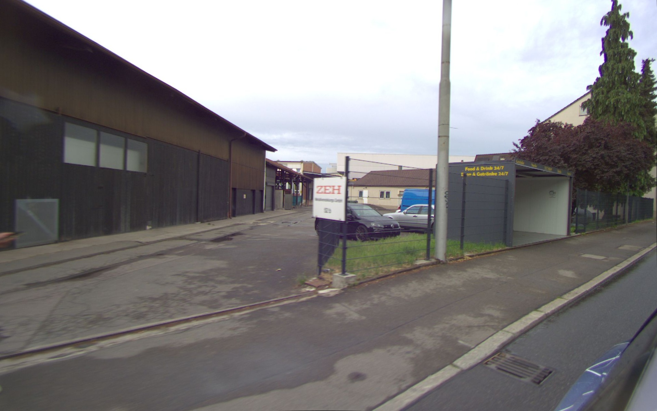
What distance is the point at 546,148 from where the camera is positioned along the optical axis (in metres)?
17.9

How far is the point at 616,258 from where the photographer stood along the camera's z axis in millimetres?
8925

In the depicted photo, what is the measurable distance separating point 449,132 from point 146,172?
41.4 feet

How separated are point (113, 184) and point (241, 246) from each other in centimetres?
578

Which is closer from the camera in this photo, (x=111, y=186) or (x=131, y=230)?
(x=111, y=186)

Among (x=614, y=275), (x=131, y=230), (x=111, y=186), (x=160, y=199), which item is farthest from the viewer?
(x=160, y=199)

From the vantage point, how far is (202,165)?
19.6 m

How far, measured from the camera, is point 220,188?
869 inches

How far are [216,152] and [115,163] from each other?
28.4ft

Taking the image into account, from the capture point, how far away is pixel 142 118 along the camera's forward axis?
46.5ft

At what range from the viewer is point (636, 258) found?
30.1 ft

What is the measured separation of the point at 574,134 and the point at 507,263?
16.1 meters

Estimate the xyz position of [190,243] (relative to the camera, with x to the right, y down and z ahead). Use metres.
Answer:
(-4.74, 1.42, 12.07)

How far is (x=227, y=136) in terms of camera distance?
23189 mm

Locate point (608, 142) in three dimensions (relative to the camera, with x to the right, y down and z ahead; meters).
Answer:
(14.60, -2.93, 17.43)

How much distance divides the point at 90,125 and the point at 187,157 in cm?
664

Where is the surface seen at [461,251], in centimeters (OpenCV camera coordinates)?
(321, 112, 792)

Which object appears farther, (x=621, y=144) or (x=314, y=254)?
(x=621, y=144)

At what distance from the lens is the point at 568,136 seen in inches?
720

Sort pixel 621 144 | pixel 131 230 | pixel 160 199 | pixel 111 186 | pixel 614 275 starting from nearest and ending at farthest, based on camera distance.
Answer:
1. pixel 614 275
2. pixel 111 186
3. pixel 131 230
4. pixel 160 199
5. pixel 621 144

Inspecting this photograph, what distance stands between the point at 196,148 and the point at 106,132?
6647mm

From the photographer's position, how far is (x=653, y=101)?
29826 millimetres

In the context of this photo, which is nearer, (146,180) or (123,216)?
(123,216)
